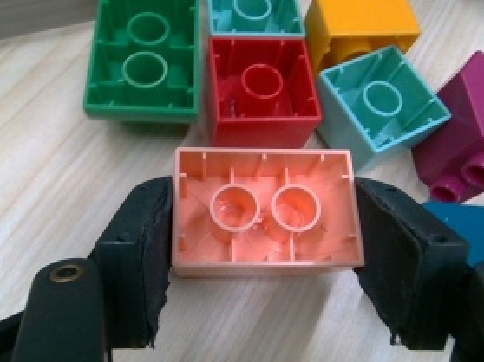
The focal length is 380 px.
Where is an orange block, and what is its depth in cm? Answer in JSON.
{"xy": [359, 21], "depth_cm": 11.9}
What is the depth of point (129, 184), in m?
0.122
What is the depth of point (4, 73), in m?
0.132
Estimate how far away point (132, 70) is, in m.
0.114
